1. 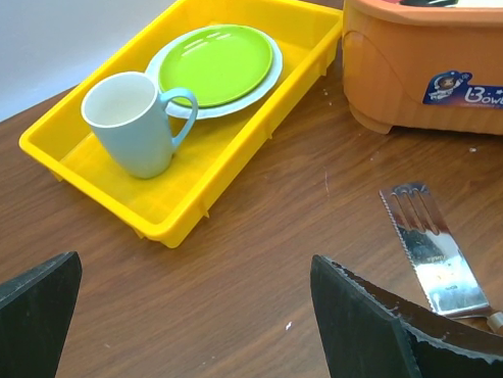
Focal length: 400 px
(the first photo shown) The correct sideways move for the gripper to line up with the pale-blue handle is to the left.
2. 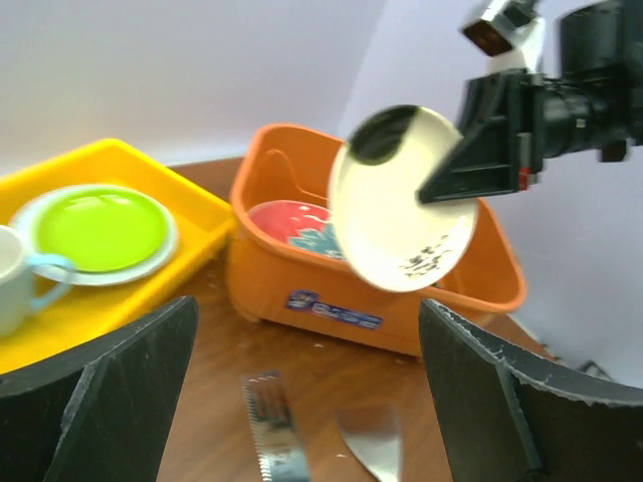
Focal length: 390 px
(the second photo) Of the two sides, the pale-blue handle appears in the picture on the left.
